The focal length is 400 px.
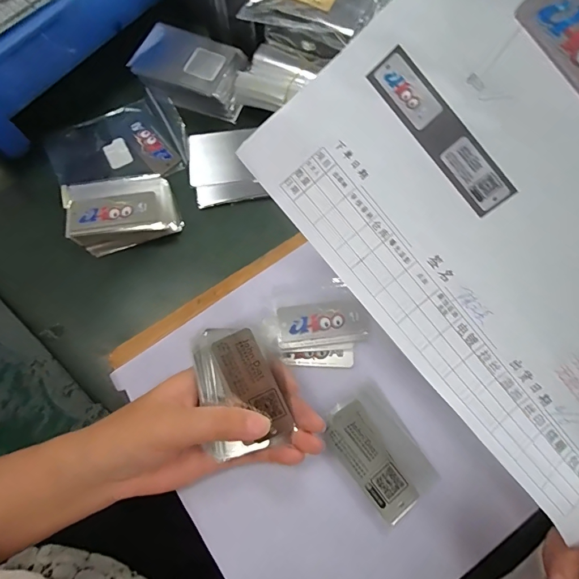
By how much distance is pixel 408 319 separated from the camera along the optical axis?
0.218 metres

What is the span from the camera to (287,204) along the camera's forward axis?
21.5 centimetres

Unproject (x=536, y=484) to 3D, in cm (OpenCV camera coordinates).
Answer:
(13.4, 10.5, 21.7)

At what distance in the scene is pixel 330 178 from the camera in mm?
212

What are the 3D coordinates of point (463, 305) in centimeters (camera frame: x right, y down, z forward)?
(9.4, 0.8, 21.7)

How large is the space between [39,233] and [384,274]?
1.017 ft

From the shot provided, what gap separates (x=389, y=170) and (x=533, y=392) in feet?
0.473

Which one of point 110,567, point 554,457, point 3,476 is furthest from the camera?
point 110,567

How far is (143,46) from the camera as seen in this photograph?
37.2 centimetres

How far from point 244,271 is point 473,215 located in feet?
0.585

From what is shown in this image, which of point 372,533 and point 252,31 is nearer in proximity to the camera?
point 372,533

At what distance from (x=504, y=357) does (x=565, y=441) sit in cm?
5.9

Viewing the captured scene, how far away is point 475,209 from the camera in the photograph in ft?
0.669

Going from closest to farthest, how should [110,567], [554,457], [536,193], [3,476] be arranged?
[536,193]
[554,457]
[3,476]
[110,567]

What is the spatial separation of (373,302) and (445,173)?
7.5 cm

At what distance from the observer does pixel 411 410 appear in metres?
0.293

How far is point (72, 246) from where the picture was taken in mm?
354

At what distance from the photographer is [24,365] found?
3.473 feet

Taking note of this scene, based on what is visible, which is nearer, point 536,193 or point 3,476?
point 536,193

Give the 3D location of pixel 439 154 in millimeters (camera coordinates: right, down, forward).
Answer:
(76, -68, 202)

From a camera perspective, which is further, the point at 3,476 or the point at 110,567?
the point at 110,567

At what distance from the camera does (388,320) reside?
0.715 ft

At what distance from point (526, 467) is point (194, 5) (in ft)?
1.510
